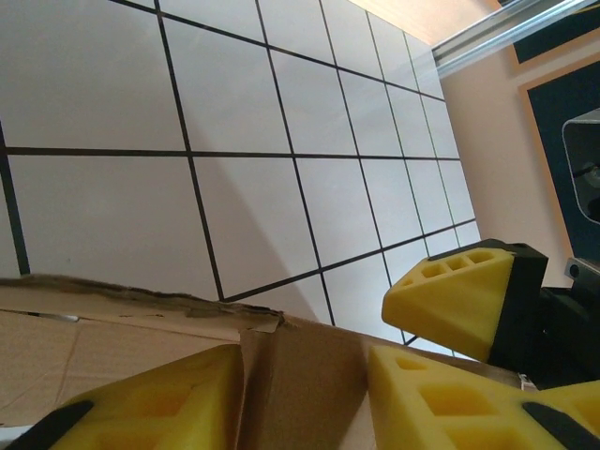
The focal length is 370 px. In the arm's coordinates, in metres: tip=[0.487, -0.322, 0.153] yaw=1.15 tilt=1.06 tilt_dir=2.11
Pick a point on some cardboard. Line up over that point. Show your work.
Cardboard: pixel (305, 367)
Where the gripper would land: (303, 362)
Gap right in the image ≈ -0.007 m
Gap up in the image ≈ -0.001 m
Image right, in the arm's axes = (cos(yaw), sin(yaw)) = (cos(1.15), sin(1.15)) = (0.408, 0.913)
Image up, in the arm's axes = (-sin(yaw), cos(yaw)) = (-0.913, 0.408)
Move = gap right × image right + gap up × image up = -0.007 × (0.408, 0.913) + (-0.001) × (-0.913, 0.408) = (-0.002, -0.007) m
New position = tip + move = (0.487, -0.322) + (-0.002, -0.007) = (0.485, -0.329) m
Distance to move = √((-0.002)² + (-0.007)²) = 0.007 m
Lined up before moving (within 0.02 m)? 0.007 < 0.02, so yes
